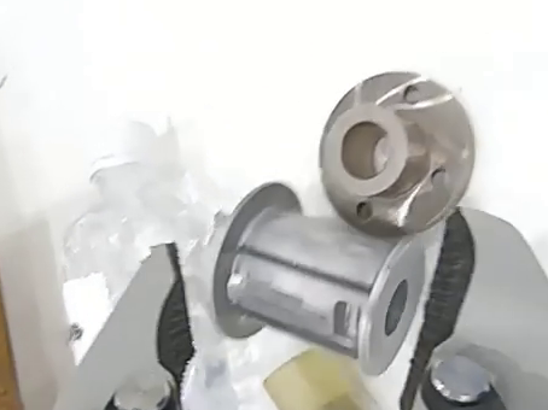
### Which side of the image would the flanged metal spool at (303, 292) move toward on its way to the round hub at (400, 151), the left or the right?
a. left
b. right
b. right

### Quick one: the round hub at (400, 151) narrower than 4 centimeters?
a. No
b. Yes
a. No

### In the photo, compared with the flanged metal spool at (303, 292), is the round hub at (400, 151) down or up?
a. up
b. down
a. up

